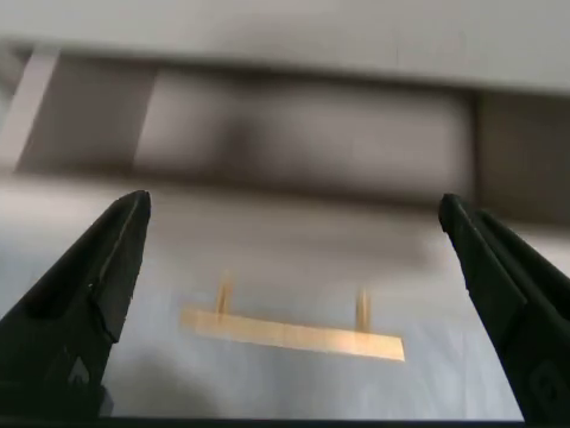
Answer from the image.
Q1. What distance is the point at (166, 362) from the camera at, in inches?
A1. That's 25.5 inches.

Q2. Is it the point at (505, 410) or the point at (304, 139) that's closer to the camera?
A2. The closer one is the point at (304, 139).

Q3. In this image, which is closer: the point at (496, 397) or the point at (286, 117)?
A3. The point at (286, 117) is closest.

Q4. More than 41 inches between the camera and the point at (178, 335)?
A4. No.

Q5. At what distance from the camera does the point at (226, 390) appear, in inches?
A5. Approximately 25.0 inches.

